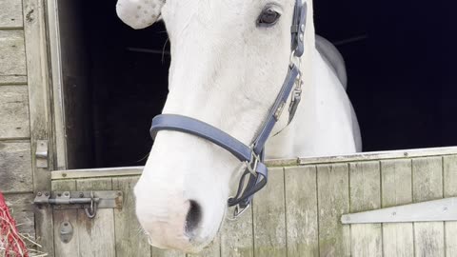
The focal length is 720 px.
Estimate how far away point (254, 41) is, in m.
1.609
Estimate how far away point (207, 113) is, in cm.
153.7
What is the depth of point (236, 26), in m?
1.569
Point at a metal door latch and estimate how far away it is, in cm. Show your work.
Location: (81, 200)
Opposite edges: (34, 199), (122, 201)
Span in pixels = √((122 − 34)² + (201 − 199)²) = 88 px
True span ≈ 27.0 cm
Distance = focal length × true span ÷ span in pixels = 720 × 27.0 ÷ 88 = 220.9 cm
